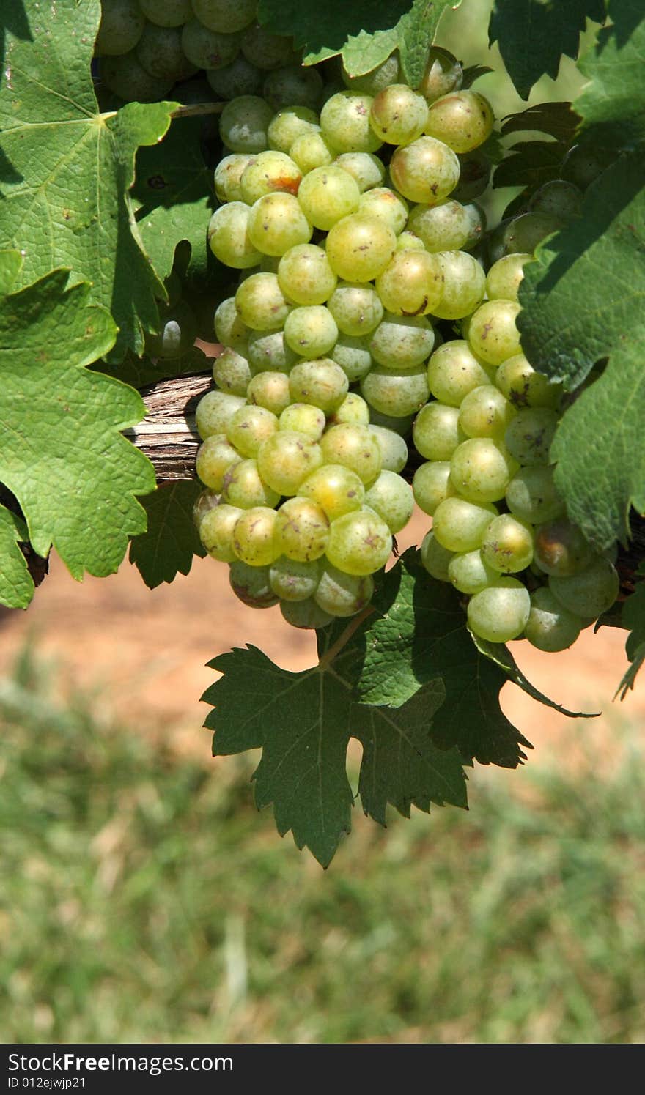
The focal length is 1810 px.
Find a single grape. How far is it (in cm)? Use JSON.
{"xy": [425, 171], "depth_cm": 38.1}
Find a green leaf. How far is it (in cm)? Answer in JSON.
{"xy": [439, 661], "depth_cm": 41.4}
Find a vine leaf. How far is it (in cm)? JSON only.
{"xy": [168, 533], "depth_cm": 47.2}
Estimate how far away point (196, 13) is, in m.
0.39
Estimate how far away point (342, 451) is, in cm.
38.2
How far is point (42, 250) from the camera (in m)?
0.40
